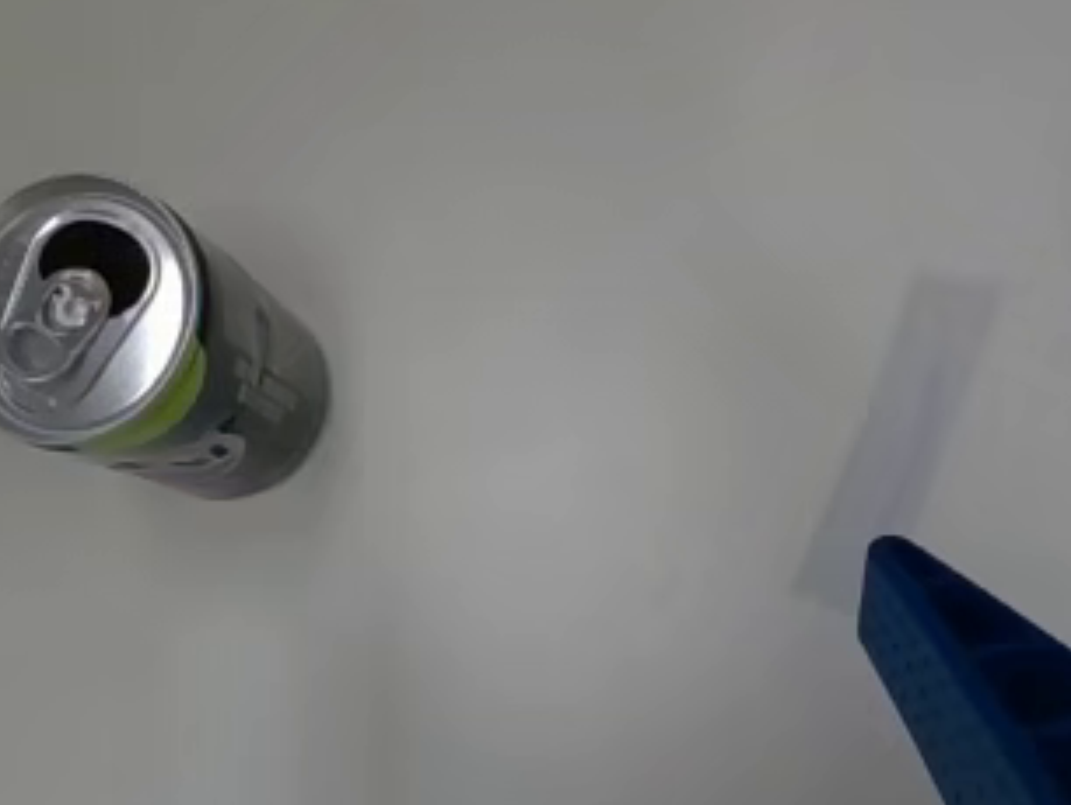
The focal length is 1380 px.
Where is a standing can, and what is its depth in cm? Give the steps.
Position in the image: (120, 337)
Opposite edges: (99, 464), (181, 218)
Span in the image = sqrt((181 - 99)**2 + (464 - 218)**2) = 259 px
True span ~ 4.9 cm
Distance = focal length * true span / span in the image = 1380 * 4.9 / 259 = 26.1 cm
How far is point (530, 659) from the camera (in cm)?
31.9
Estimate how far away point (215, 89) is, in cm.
37.9
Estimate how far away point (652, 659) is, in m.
0.313
